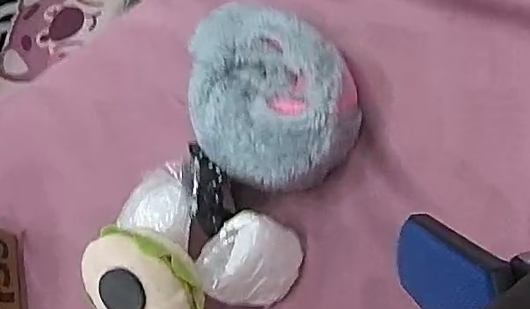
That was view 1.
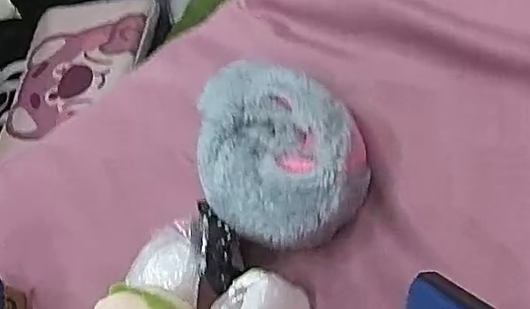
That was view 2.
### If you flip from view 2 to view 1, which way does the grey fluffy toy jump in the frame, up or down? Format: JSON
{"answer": "up"}

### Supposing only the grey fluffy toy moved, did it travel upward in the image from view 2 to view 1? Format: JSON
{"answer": "yes"}

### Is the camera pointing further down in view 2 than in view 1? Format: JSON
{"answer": "no"}

